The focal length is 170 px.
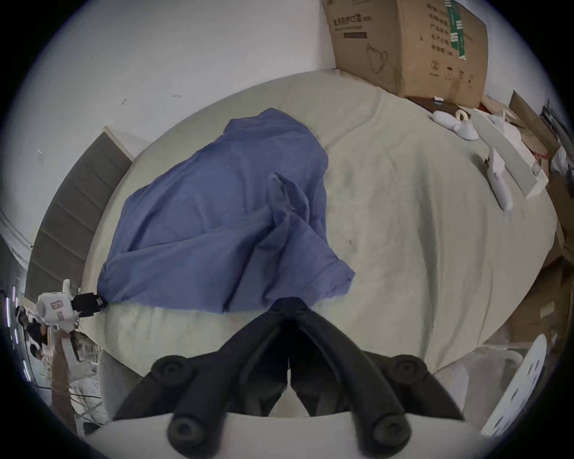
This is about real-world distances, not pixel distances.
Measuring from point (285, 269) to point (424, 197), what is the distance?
21.1cm

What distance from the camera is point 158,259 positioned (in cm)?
22.5

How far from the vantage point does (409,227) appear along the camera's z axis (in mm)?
170

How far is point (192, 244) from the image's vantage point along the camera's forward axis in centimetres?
22.3

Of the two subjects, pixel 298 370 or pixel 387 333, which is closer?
pixel 298 370

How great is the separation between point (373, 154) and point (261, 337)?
287mm

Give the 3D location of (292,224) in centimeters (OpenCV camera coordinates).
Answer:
(0.6, -0.6, 20.2)

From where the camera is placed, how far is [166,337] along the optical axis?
174 millimetres

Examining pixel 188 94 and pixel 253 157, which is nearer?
pixel 253 157

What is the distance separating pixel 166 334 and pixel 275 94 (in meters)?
0.740

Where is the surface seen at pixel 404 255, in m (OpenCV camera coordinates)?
(0.130, 0.028, 0.158)

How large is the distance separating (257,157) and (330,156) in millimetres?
130

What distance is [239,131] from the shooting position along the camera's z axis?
33.6cm

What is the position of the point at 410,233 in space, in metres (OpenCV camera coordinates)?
(0.146, 0.005, 0.166)

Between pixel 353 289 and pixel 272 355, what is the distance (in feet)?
0.382

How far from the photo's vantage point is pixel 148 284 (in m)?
0.207

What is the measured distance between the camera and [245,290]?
0.181 m

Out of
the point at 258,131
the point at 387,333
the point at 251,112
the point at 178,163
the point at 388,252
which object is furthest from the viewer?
the point at 251,112

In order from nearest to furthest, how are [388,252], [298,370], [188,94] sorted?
[298,370] < [388,252] < [188,94]

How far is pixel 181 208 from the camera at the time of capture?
28.5 cm

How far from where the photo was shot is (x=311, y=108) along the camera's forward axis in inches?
14.39

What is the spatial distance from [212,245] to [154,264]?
0.124 m
